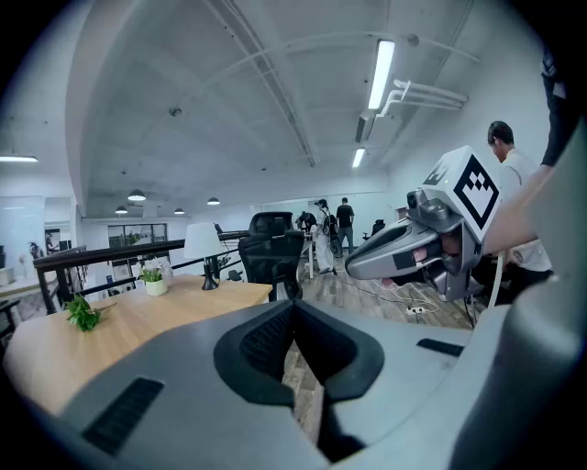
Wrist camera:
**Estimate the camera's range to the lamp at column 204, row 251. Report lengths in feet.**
2.1ft

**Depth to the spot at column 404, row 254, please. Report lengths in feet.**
0.4ft

